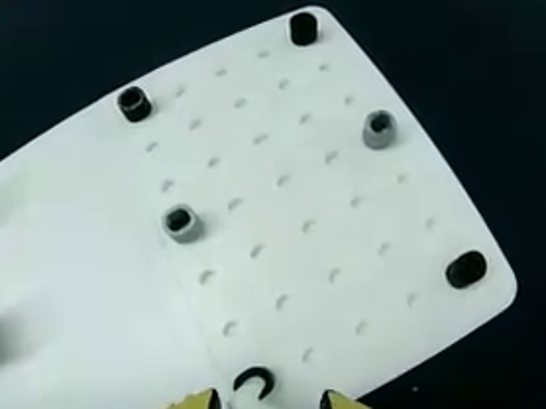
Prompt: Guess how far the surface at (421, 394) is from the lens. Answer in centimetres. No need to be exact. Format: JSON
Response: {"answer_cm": 13}

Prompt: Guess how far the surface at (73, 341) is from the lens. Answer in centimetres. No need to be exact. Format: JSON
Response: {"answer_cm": 14}

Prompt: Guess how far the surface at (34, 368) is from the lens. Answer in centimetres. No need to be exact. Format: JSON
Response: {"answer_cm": 13}

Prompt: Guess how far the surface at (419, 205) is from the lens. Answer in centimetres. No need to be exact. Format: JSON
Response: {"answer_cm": 15}

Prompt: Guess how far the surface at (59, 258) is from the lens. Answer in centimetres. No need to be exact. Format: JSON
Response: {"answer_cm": 15}

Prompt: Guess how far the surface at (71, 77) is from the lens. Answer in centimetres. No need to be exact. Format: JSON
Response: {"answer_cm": 20}

